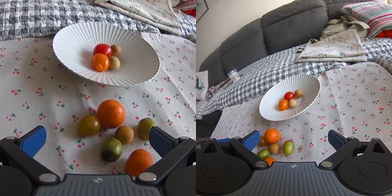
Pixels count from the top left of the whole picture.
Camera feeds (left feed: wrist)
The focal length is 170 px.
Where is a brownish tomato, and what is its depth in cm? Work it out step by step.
Pixel: (88, 125)
Edges: (76, 128), (100, 123)
Size in pixels = sqrt((100 - 76)**2 + (128 - 123)**2) = 25 px
True size ~ 3.2 cm
Depth = focal length * true size / size in pixels = 170 * 3.2 / 25 = 21.8 cm
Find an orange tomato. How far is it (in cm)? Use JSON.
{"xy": [100, 62], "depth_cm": 30.6}
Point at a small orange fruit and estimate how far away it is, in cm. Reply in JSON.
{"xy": [139, 162], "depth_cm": 17.8}
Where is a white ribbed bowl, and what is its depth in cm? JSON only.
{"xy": [77, 40], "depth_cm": 35.7}
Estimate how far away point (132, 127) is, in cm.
25.4
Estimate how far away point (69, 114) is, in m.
0.248
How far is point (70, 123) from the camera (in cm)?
23.8
